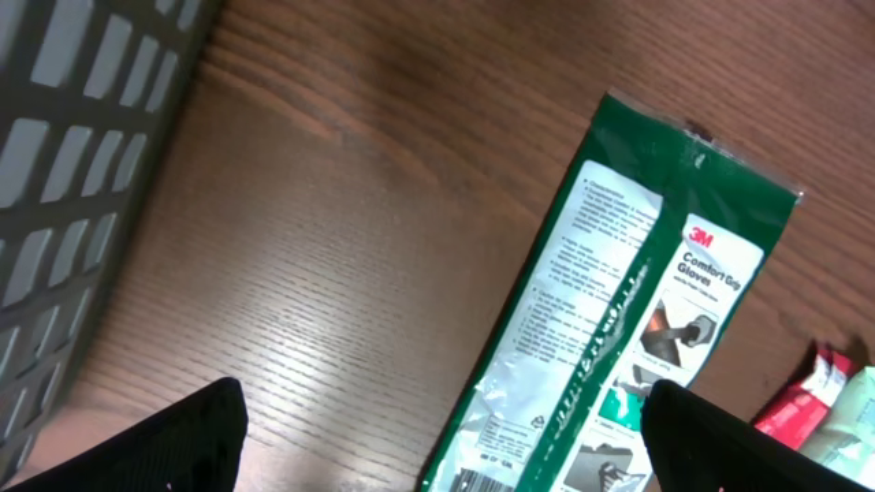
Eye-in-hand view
<question>40 cm forward along the gripper axis — would that still leave it short of the teal pack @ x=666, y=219?
1) Yes 2) No</question>
<answer>2)</answer>
<question>Which side of the fingers is the teal pack on, and how far over?
1) right: 13 cm 2) left: 13 cm</question>
<answer>1)</answer>
